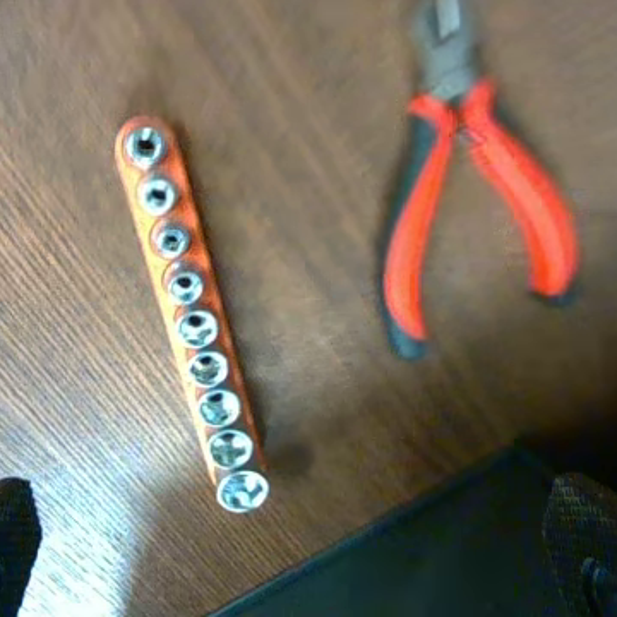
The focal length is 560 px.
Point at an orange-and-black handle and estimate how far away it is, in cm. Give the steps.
Pixel: (429, 110)
Opposite edges: (396, 352), (432, 96)
Size in the image = √((432 − 396)² + (352 − 96)²) = 259 px
Real size ≈ 8.1 cm
Depth = focal length × real size / size in the image = 560 × 8.1 / 259 = 17.5 cm
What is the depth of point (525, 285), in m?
0.200
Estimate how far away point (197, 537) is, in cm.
20.4
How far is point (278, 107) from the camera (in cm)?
16.4
